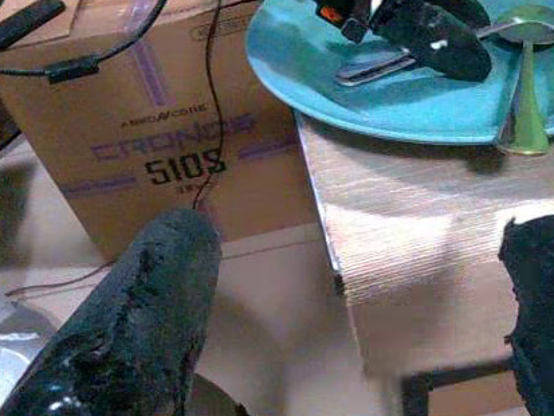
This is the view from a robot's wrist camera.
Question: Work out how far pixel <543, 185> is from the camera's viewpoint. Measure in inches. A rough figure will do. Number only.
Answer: 9

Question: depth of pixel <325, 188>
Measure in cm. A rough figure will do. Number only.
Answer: 25

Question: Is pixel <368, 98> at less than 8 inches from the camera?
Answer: No

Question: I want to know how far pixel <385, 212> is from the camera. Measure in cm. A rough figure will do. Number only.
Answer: 23

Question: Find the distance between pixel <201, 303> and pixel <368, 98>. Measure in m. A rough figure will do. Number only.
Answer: 0.22

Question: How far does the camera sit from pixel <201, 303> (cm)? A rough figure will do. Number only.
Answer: 9

